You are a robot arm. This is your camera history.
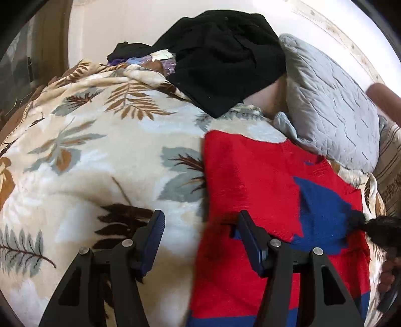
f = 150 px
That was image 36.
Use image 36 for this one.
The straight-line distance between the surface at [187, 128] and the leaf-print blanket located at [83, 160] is 6.8in.
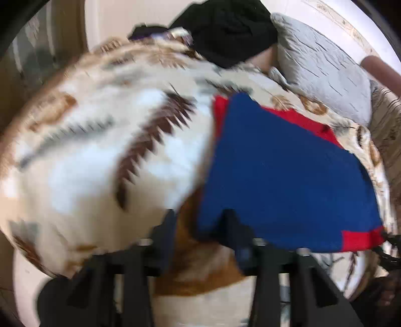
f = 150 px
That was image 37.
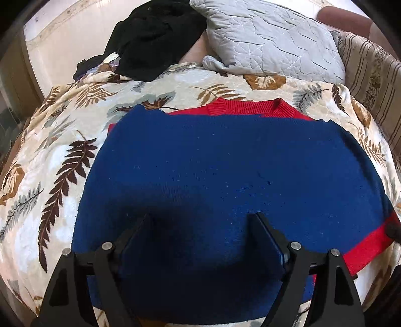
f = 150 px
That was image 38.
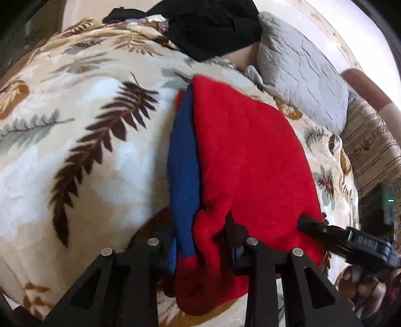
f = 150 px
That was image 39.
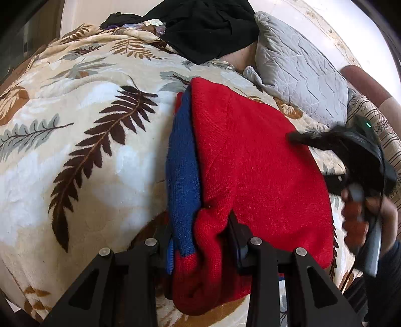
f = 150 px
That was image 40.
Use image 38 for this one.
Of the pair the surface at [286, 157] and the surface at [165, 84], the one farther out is the surface at [165, 84].
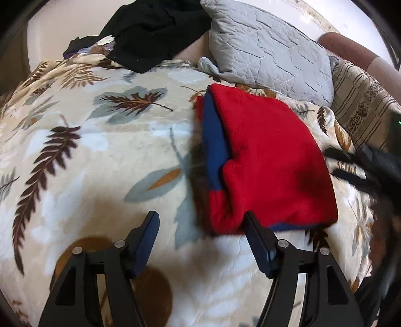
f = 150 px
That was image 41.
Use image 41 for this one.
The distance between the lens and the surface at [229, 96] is 8.1in.
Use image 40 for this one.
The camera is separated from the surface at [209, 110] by 5.4in.
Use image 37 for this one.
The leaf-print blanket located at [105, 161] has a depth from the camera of 6.1in.
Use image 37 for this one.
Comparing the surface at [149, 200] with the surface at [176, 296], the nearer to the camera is the surface at [176, 296].
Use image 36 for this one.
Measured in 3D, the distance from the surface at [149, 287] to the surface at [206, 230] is 3.1in.
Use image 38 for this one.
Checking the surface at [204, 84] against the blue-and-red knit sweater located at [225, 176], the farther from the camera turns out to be the surface at [204, 84].
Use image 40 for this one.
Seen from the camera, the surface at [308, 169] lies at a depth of 6.5in.
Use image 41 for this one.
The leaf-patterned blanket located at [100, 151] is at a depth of 6.3in.
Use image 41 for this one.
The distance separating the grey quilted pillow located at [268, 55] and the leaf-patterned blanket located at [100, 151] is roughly 18.1in.
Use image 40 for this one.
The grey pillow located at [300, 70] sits 13.5in from the camera.
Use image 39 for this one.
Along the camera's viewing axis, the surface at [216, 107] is 5.8in out.
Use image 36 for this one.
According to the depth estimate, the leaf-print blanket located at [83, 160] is 6.1in from the camera.
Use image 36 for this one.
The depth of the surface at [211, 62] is 12.0in.
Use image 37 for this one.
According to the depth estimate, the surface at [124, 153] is 6.5in from the camera.
